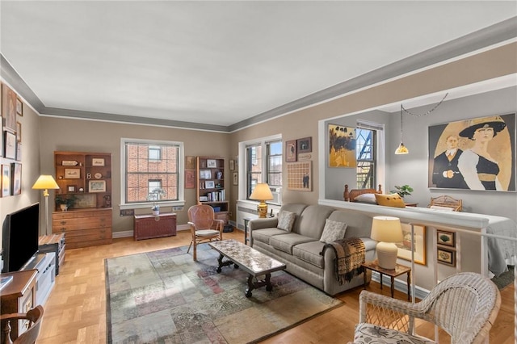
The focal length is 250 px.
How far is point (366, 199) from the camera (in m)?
3.944
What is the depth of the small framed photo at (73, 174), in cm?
523.8
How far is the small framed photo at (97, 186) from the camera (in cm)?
546.3
